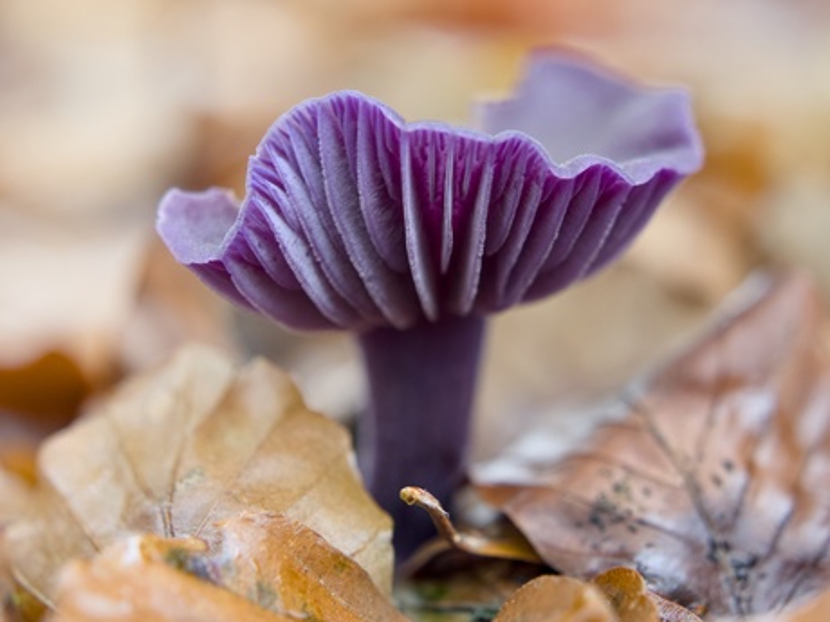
A gripper closing on the purple mushroom at (x=433, y=240) needs an opening of about 3.3 centimetres.
From the camera's viewpoint, the farther of the mushroom stem at (x=417, y=415) and the curled dry leaf at (x=296, y=572) is the mushroom stem.
To grasp the mushroom stem at (x=417, y=415), the gripper must open about 0.8 centimetres.
